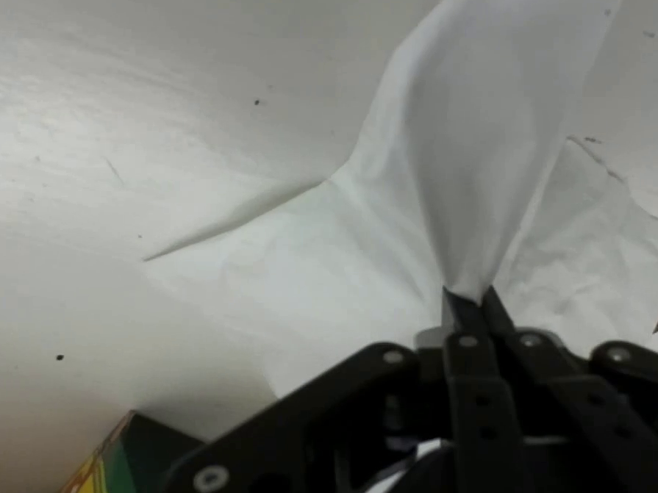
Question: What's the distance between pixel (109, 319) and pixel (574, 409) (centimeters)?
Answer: 16.9 centimeters.

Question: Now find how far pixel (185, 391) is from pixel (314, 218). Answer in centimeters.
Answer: 9.5 centimeters.

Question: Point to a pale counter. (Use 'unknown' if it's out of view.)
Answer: (11, 288)

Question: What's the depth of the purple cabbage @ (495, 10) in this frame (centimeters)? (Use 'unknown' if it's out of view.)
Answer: unknown

